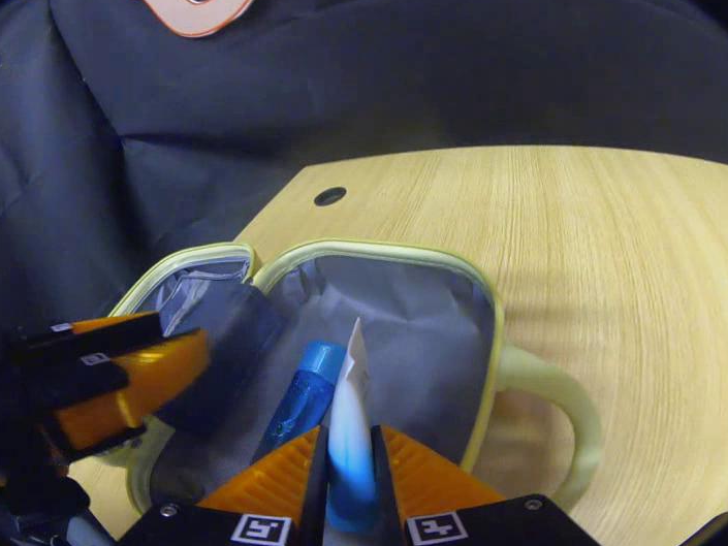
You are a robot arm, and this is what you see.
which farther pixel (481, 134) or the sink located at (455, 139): sink not found
the case located at (481, 282)/pixel (394, 225) farther from lens: pixel (394, 225)
